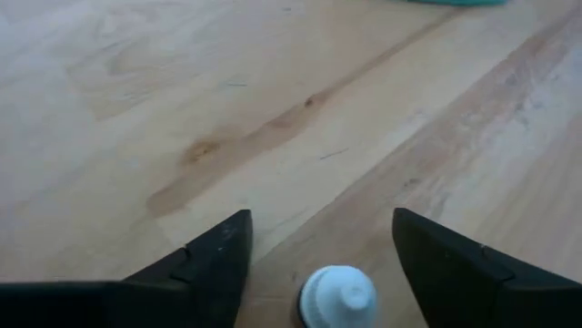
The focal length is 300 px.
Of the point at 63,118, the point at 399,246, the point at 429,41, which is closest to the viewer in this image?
the point at 399,246

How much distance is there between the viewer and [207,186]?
130 mm

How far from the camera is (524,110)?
0.154m

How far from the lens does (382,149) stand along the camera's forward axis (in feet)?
0.463

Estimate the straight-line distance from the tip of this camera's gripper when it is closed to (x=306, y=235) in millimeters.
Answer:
14

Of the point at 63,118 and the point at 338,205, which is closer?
the point at 338,205

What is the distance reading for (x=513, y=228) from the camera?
0.400 ft

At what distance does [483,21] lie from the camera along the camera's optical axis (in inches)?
7.60

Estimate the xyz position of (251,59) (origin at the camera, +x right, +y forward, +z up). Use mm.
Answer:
(-24, 169, 62)

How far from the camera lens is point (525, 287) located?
5.4 cm

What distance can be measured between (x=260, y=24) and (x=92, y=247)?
15.2 centimetres

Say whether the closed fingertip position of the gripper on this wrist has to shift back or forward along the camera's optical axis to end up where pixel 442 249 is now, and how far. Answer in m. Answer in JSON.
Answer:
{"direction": "back", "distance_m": 0.034}

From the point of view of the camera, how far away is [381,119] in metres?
0.150

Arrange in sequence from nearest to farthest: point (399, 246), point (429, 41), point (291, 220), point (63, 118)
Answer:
point (399, 246) → point (291, 220) → point (63, 118) → point (429, 41)

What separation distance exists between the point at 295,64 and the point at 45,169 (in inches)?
5.27

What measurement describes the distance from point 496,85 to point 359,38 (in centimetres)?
8.3

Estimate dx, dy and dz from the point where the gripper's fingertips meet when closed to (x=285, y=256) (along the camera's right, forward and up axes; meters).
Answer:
(-0.013, 0.006, -0.016)

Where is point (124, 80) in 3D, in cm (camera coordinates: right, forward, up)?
(-9.3, 15.9, 4.7)

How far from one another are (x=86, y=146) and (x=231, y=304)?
111mm

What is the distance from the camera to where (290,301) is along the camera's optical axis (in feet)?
0.352

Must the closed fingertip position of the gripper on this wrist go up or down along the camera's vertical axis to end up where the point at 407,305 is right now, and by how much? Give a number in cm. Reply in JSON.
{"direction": "down", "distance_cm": 3.2}

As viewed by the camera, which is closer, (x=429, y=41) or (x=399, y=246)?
(x=399, y=246)

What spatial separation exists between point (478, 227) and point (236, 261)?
0.101 meters

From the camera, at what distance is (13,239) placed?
0.117m

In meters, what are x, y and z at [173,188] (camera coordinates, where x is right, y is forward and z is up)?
(-0.053, 0.130, -0.009)

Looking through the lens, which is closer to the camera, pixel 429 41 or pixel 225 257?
pixel 225 257

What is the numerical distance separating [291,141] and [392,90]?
0.065m
